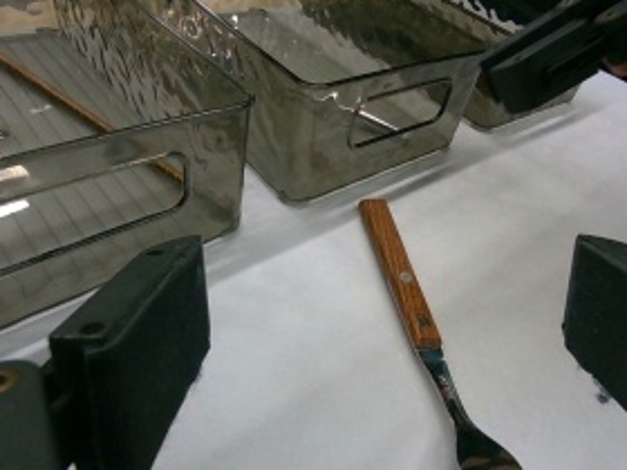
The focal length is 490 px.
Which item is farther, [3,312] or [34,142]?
[34,142]

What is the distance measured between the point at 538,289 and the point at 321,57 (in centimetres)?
27.7

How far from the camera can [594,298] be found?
0.09m

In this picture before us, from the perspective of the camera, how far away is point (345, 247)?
264 millimetres

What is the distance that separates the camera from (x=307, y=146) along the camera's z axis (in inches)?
9.89

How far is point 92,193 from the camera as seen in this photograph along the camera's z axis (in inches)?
10.24

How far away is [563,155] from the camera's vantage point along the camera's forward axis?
14.68 inches

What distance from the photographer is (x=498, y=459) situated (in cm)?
17.4

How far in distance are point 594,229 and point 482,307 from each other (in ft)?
0.41

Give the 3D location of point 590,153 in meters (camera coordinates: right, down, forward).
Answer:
(0.228, -0.067, 0.382)

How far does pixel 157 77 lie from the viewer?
10.78 inches

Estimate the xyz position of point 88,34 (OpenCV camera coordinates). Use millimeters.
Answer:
(-151, -135, 336)

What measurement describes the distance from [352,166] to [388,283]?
7.8cm

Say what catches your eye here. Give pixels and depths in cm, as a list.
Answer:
- fork [428,348]: 21.7 cm

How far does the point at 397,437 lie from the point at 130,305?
14.8 cm

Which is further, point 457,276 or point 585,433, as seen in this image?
point 457,276

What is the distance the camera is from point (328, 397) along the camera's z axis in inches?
7.82
